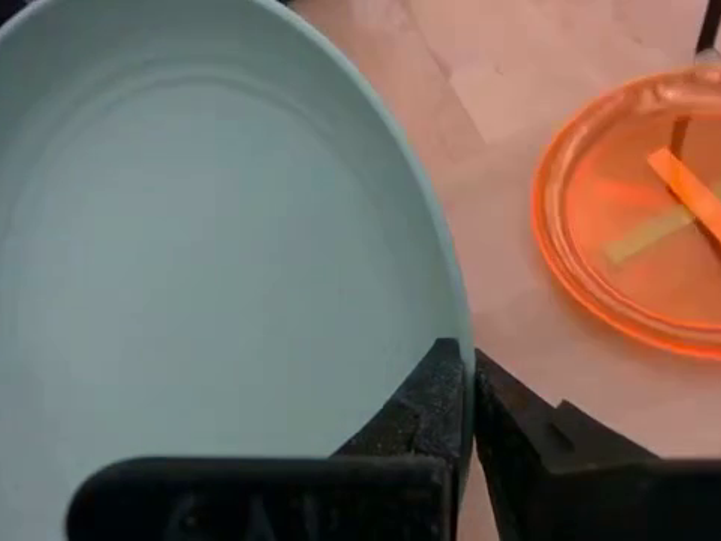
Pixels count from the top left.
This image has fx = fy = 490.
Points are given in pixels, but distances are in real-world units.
straight-line distance the point at (170, 403) to the point at (179, 403) - 0.003 m
farther from camera (the point at (694, 450) vs the point at (452, 426)) - the point at (694, 450)
camera-to-point at (482, 275) distance - 0.240 m
the point at (452, 426)–the point at (694, 450) distance - 0.163 m
the point at (177, 281) to the point at (482, 275) dist - 0.146 m
lens-to-point at (179, 403) distance - 0.150 m
